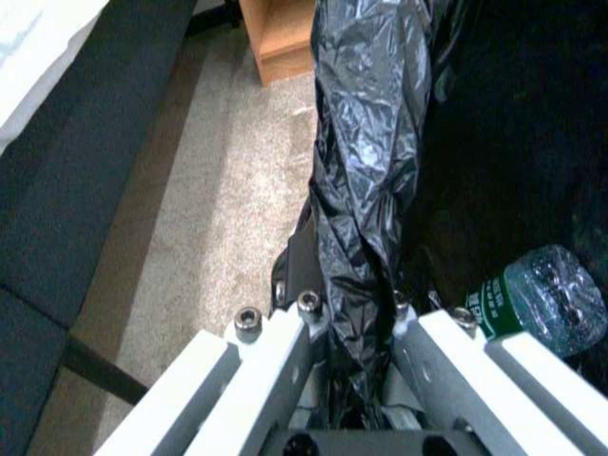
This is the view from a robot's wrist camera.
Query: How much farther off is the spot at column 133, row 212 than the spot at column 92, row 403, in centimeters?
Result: 21.5
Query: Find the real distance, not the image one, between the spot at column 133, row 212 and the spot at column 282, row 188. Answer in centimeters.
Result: 35.9
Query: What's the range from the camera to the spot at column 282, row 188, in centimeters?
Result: 63.2
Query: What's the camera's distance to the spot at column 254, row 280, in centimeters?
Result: 53.8
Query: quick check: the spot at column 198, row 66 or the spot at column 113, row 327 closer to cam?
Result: spot at column 113, row 327
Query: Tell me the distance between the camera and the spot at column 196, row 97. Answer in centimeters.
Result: 89.2
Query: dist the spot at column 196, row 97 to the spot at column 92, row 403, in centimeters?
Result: 63.3
